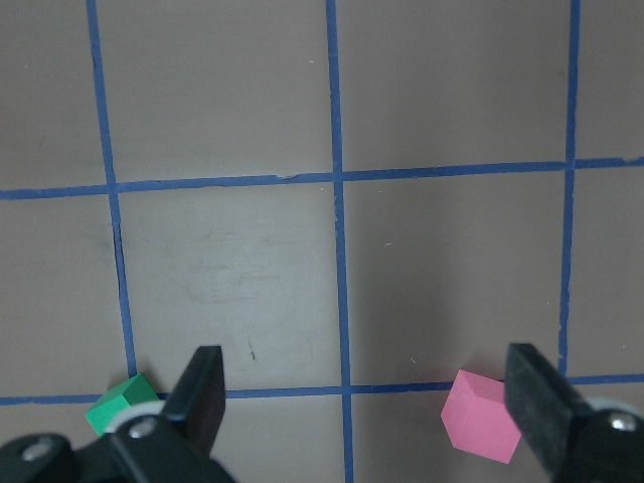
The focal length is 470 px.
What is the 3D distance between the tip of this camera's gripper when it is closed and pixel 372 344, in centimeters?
36.4

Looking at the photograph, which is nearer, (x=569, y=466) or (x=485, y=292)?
(x=569, y=466)

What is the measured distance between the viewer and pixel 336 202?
19.20 inches

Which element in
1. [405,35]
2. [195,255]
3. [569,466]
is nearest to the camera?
[569,466]

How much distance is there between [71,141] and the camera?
48.0cm

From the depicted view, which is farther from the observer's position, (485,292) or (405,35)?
(485,292)

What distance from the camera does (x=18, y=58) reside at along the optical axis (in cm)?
46.7

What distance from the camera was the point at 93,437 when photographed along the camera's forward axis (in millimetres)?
536

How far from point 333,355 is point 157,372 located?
7.74 inches

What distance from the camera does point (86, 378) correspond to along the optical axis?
1.719ft

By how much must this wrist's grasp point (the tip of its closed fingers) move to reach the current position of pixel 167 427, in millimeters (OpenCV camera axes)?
(-47, 2, -57)

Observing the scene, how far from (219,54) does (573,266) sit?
0.423 meters

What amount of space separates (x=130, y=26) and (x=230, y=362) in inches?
14.20

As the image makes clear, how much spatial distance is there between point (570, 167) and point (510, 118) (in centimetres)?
8.0

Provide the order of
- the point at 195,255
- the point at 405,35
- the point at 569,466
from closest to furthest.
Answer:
the point at 569,466
the point at 405,35
the point at 195,255

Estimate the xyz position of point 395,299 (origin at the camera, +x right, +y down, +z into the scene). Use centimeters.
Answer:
(7.1, 6.4, 50.5)

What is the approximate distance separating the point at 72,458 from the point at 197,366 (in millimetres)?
37

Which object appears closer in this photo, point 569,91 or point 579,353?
point 569,91

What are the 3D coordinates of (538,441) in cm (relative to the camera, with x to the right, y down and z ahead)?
(5.4, 5.2, 12.1)

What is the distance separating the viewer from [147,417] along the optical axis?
0.103 meters

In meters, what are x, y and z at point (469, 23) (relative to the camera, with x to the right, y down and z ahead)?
(0.136, -0.210, 0.456)

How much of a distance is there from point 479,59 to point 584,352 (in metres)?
0.331

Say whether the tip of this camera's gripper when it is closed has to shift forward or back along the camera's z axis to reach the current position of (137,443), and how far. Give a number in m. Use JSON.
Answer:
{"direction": "back", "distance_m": 0.065}

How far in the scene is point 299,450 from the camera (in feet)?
1.758

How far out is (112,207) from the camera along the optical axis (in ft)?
1.611

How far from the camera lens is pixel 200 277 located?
1.650 ft

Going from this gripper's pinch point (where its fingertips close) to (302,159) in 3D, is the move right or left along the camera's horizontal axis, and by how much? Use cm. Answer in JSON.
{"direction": "left", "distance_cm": 3.9}
